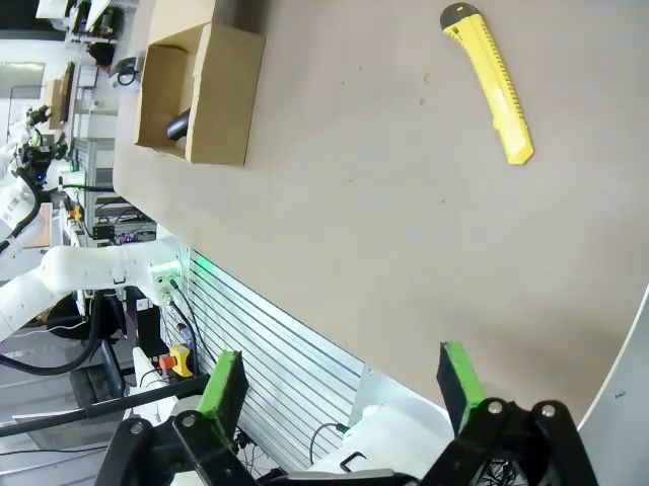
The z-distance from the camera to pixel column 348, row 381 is 57.2 cm.
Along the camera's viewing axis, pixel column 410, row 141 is 31.3 cm out.
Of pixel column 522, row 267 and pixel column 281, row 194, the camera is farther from pixel column 281, row 194.
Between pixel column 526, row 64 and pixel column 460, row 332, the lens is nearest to pixel column 526, row 64.
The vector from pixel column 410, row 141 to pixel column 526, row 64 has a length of 12.5 cm.
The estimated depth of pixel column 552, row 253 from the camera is 23.9 cm.
